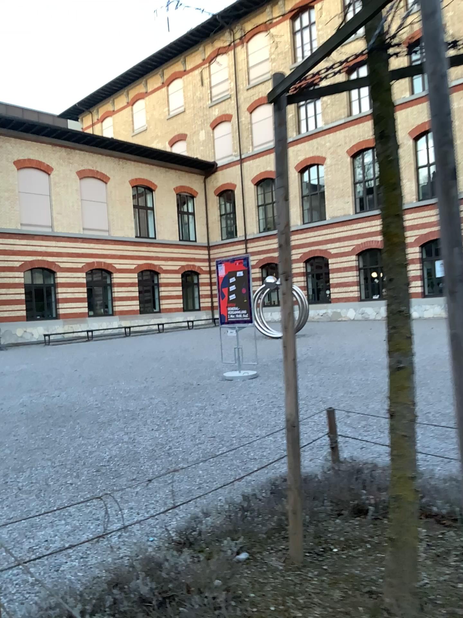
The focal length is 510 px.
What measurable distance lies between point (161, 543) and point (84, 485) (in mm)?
1809

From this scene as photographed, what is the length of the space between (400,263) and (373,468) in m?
1.96

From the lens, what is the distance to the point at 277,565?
262 centimetres

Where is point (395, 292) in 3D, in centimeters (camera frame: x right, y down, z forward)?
(67, -4, 208)

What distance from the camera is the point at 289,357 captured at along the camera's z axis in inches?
104

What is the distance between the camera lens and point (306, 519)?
315cm

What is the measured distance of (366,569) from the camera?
8.52 ft

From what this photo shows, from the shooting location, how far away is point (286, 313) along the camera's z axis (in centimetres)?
255

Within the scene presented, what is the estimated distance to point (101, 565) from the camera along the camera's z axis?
282 centimetres

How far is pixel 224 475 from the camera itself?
4449 mm

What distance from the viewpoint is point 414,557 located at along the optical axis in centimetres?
227

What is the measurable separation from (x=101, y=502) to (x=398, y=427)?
277 centimetres

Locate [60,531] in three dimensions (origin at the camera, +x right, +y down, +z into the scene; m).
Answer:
(-1.16, 1.56, 3.51)

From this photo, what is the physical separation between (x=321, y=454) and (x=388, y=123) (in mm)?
2818

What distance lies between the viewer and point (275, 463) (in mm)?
4199

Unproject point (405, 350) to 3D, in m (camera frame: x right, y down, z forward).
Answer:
(0.70, 0.19, 2.06)
